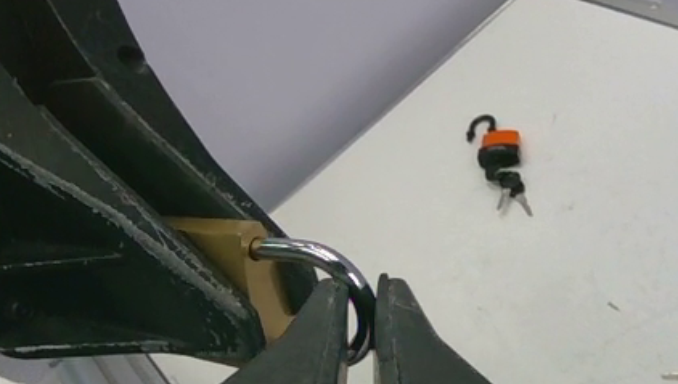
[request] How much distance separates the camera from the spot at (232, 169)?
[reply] approximately 849 mm
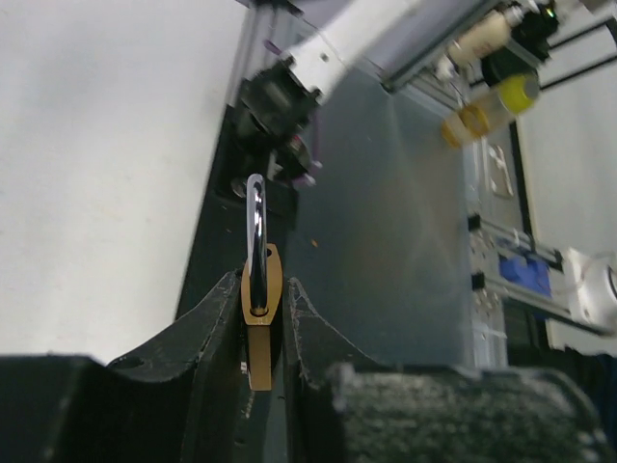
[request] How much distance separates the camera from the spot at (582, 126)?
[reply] approximately 2411 mm
